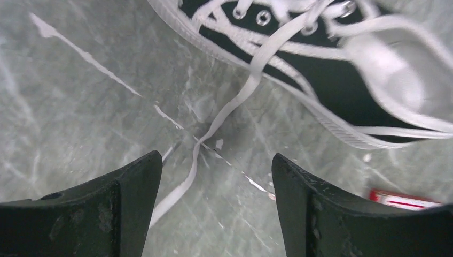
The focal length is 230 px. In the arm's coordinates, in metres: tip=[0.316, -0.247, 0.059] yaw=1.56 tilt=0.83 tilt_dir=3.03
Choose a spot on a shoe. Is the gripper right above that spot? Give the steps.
Shoe: pixel (359, 62)
Going straight down, the gripper lands at: (212, 146)
Error right in the picture ~ 0.084 m
Error up in the picture ~ 0.059 m
Picture right, in the arm's axes = (cos(yaw), sin(yaw)) = (cos(1.56), sin(1.56)) = (0.011, 1.000)
Picture up, in the arm's axes = (-sin(yaw), cos(yaw)) = (-1.000, 0.011)
Move = error right * picture right + error up * picture up = 0.084 * (0.011, 1.000) + 0.059 * (-1.000, 0.011) = (-0.058, 0.085) m
New position = tip + move = (0.316, -0.247) + (-0.058, 0.085) = (0.258, -0.162) m
Distance to move = sqrt((-0.058)**2 + 0.085**2) = 0.103 m
Lined up (within 0.02 m)? 0.103 >= 0.02, so no
